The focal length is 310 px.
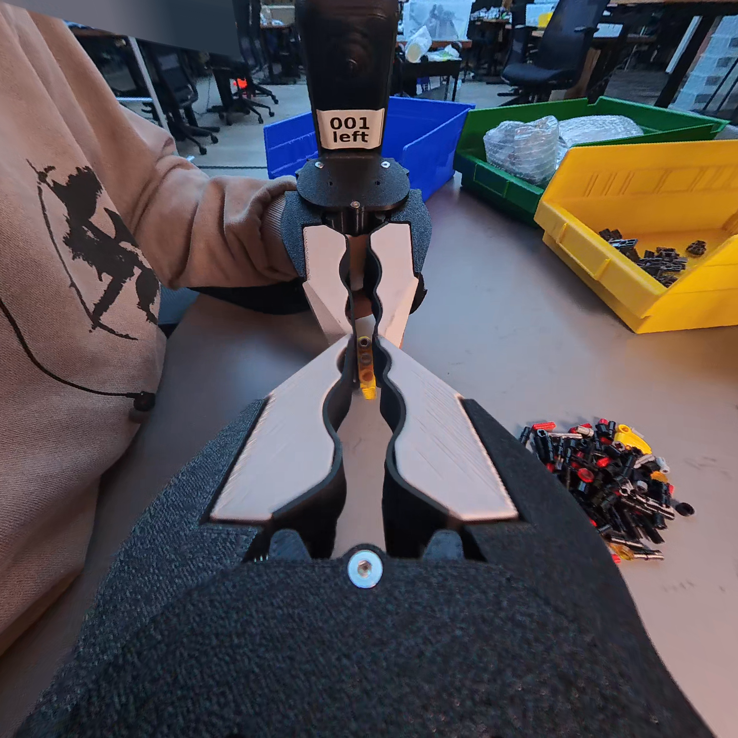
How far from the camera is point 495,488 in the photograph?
0.227ft

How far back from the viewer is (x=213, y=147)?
10.131 feet

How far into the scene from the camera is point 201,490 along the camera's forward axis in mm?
68

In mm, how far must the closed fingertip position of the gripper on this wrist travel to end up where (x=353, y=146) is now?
140

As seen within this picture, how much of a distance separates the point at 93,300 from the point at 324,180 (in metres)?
0.164

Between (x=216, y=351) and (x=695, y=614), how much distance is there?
35.8 centimetres

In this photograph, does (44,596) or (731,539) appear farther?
(731,539)

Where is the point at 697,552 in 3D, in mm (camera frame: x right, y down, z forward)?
(186, 104, 176)

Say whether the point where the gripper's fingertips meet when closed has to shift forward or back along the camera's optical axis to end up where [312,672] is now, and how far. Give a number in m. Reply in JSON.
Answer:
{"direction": "back", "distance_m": 0.112}

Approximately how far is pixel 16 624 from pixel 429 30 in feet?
9.865

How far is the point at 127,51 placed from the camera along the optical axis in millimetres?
2557

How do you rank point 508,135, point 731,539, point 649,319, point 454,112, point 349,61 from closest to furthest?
point 349,61 < point 731,539 < point 649,319 < point 508,135 < point 454,112

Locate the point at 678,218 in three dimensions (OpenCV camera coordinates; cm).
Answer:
(41.3, -20.0, 41.3)

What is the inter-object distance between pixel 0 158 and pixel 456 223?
1.461 ft

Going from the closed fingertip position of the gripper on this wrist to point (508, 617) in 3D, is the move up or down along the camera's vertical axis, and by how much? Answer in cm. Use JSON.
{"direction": "down", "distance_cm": 5.1}

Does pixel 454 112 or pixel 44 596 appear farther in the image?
pixel 454 112

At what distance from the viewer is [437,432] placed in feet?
0.274

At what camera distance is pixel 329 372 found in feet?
0.352

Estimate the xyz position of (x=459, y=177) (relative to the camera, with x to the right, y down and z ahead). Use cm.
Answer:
(17.0, -36.0, 58.0)

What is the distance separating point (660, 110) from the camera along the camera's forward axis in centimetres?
47.5

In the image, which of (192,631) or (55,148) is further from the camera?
(55,148)

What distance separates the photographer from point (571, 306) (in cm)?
32.3

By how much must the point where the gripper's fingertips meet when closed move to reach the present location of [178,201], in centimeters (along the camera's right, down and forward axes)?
(-17.2, -13.7, 12.7)

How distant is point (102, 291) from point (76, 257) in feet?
0.073

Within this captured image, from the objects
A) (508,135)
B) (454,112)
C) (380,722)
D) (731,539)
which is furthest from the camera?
(454,112)

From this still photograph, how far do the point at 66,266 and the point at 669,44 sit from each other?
7.397 m

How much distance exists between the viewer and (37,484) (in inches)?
5.79
